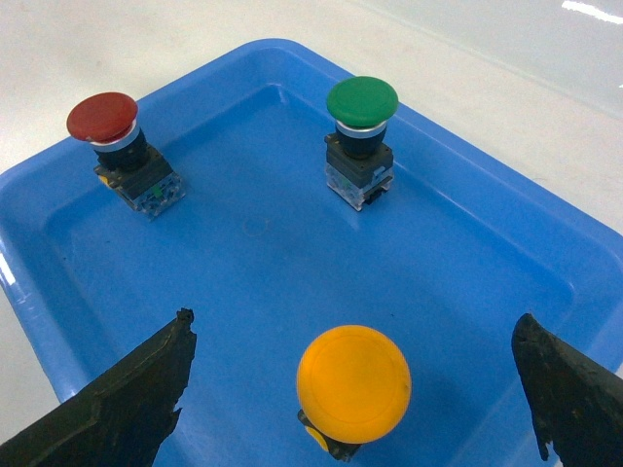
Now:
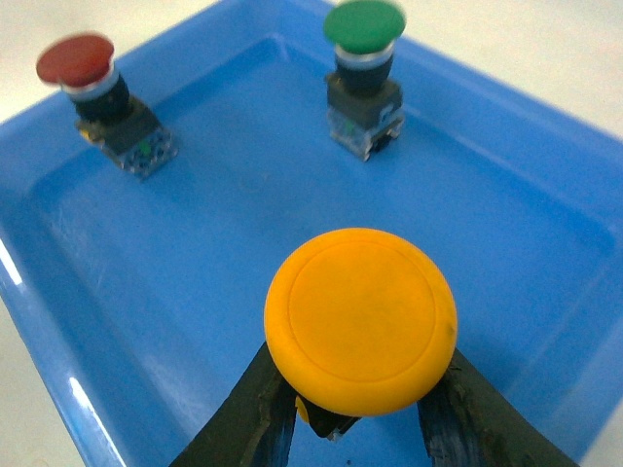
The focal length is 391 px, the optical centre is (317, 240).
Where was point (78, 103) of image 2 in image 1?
[100, 154]
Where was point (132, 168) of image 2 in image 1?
[144, 209]
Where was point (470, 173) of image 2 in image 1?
[451, 227]
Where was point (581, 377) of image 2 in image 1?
hidden
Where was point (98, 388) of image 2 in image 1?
hidden
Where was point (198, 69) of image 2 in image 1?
[205, 113]
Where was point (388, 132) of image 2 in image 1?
[380, 188]
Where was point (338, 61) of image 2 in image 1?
[337, 128]
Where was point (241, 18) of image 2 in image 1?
[248, 68]
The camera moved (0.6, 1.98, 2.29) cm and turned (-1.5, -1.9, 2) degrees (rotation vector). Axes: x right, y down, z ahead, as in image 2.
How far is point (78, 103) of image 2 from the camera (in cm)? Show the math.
Match in image 1: (100, 154)
Lens distortion: small
With the camera's turn undone = (100, 154) rotated by (1.5, 1.9, -2) degrees = (112, 152)
Disparity in y = 152 - 103 = 49 px
Pixels from centre = 152 - 240 = -88 px
Depth = (focal length * move down - pixels from centre * move ahead) / disparity = (391 * 1.98 - (-88) * 2.29) / 49 = (774.18 - (-201.52)) / 49 = 975.7 / 49 = 19.9 cm
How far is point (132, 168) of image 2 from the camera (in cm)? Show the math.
Match in image 1: (144, 209)
Lens distortion: small
With the camera's turn undone = (144, 209) rotated by (1.5, 1.9, -2) degrees = (158, 205)
Disparity in y = 205 - 168 = 37 px
Pixels from centre = 205 - 240 = -35 px
Depth = (focal length * move down - pixels from centre * move ahead) / disparity = (391 * 1.98 - (-35) * 2.29) / 37 = (774.18 - (-80.15)) / 37 = 854.33 / 37 = 23.1 cm
